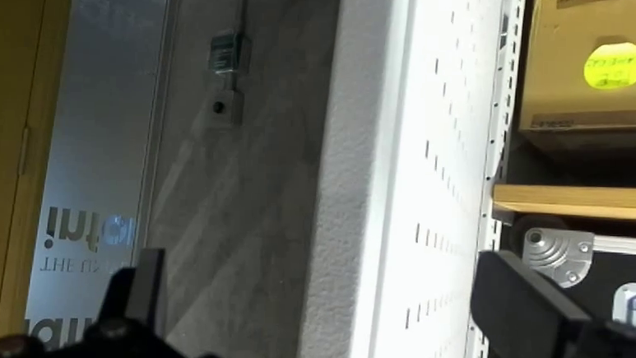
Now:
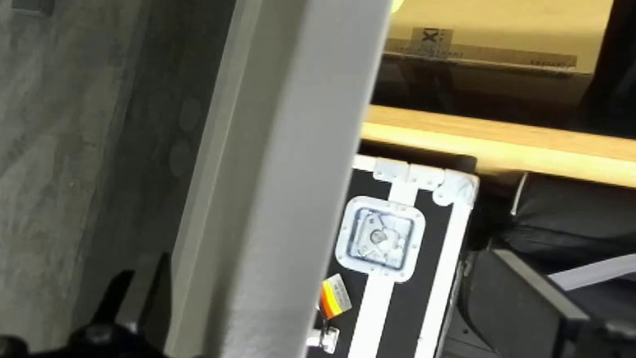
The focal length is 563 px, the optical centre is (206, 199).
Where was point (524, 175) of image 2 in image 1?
out of view
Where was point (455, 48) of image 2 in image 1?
out of view
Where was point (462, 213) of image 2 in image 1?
out of view
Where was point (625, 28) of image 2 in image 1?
out of view
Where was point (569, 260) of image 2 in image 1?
out of view
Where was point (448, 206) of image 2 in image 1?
out of view
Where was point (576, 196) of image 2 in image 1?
out of view
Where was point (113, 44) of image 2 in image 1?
[305, 144]
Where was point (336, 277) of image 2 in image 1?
out of view
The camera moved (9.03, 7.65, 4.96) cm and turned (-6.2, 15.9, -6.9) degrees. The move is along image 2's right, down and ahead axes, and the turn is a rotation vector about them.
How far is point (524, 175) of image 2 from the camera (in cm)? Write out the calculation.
In image 1: out of view, so can't triangulate
Depth ≈ 73.6 cm
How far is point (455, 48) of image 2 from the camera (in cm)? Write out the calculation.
In image 1: out of view, so can't triangulate
Depth ≈ 72.2 cm
